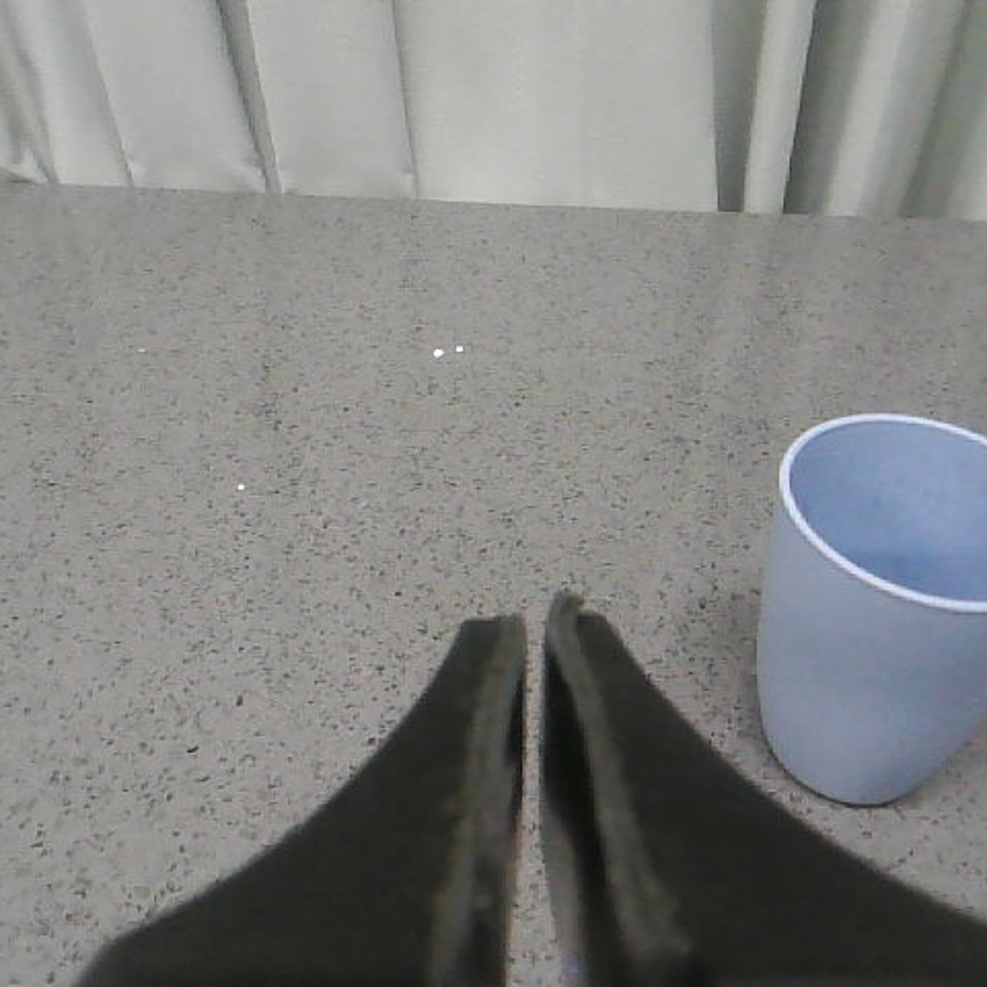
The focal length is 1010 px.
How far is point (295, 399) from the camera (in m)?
0.48
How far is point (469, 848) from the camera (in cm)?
7.0
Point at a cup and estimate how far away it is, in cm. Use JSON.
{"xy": [928, 554], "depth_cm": 32.2}
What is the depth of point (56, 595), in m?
0.38
